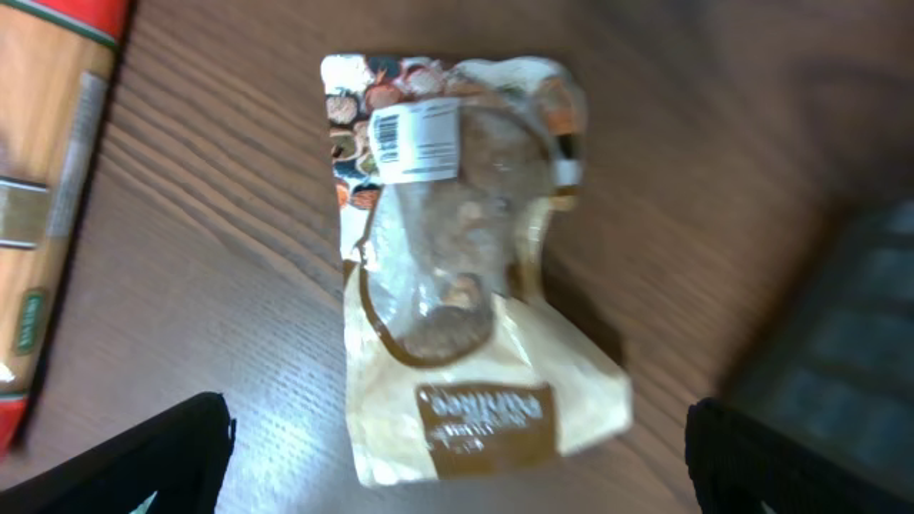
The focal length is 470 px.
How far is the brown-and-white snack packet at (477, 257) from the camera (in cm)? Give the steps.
Actual span ≈ 20.5 cm
Endpoints: (463, 61), (493, 471)
Apparent span = sqrt((493 - 463)^2 + (471 - 61)^2) = 411 px
Depth = focal length * actual span / apparent span = 470 * 20.5 / 411 = 23.4 cm
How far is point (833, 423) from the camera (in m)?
0.192
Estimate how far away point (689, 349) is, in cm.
26.9
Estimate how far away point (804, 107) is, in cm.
26.5
